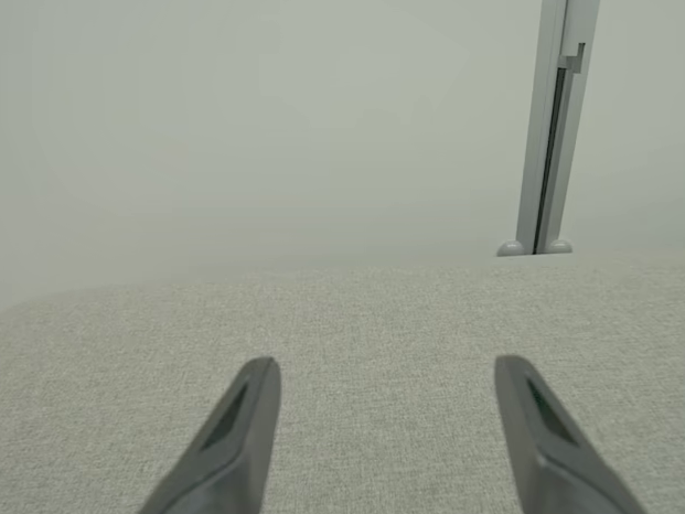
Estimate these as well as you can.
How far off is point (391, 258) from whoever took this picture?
Close to 31.7 in.
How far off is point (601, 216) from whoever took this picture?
Close to 30.3 in.
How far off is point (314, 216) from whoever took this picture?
Close to 30.8 in.
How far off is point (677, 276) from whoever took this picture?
Close to 15.7 in.
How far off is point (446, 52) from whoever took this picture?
Close to 27.4 in.
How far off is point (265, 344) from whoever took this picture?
Close to 13.8 in.
